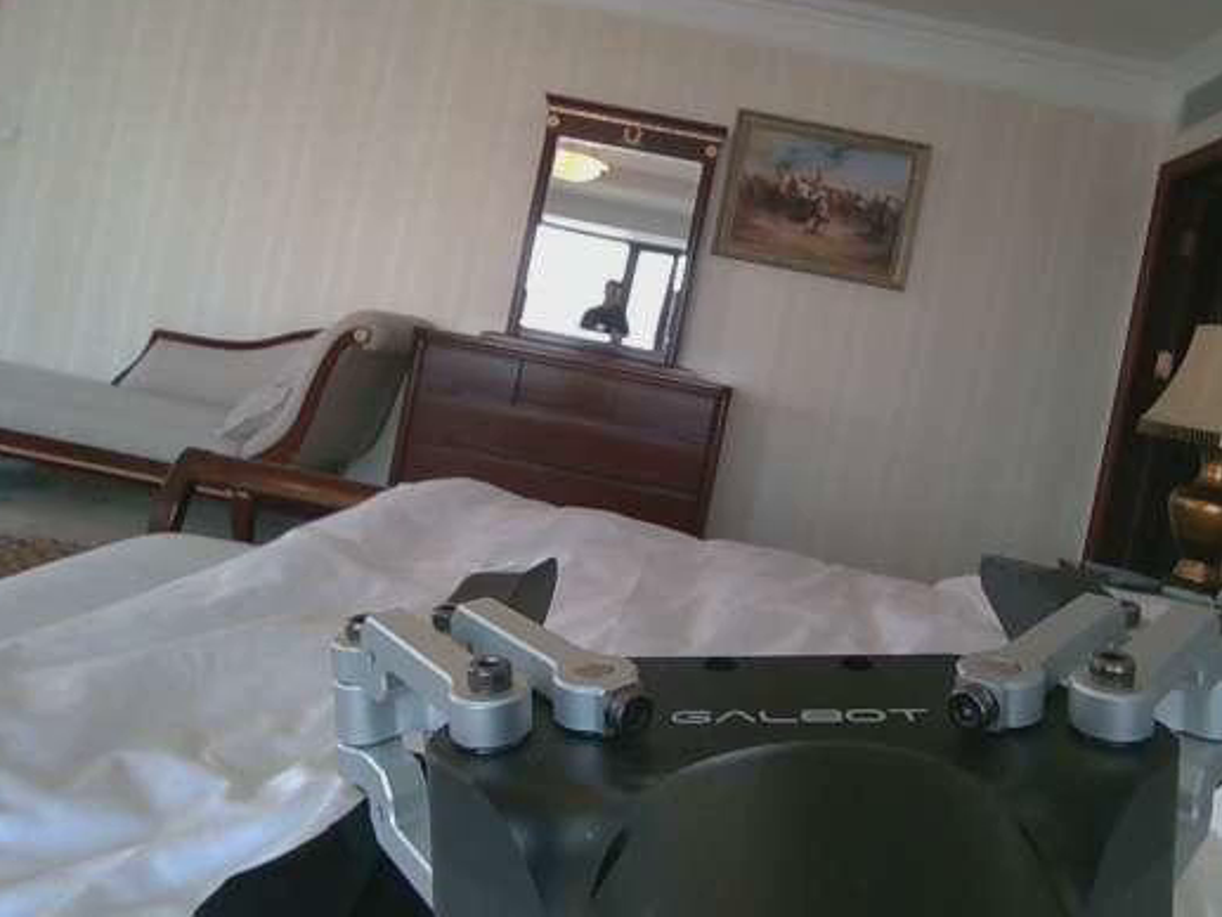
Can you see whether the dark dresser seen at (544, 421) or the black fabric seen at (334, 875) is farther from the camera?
The dark dresser
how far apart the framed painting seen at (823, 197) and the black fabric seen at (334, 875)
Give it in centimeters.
346.9 cm
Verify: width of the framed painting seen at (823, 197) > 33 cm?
Yes
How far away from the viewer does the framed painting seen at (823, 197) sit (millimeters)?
3747 mm
